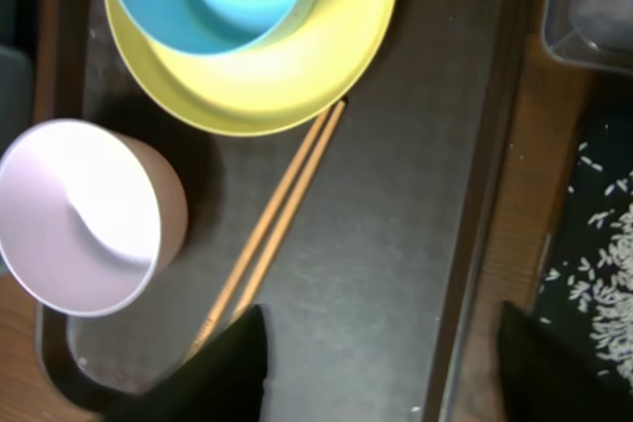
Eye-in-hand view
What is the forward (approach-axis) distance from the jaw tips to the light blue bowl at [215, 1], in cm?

Around 22.2 centimeters forward.

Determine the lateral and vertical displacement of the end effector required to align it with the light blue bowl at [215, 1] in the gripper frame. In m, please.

Go 0.103 meters to the left and 0.065 meters up.

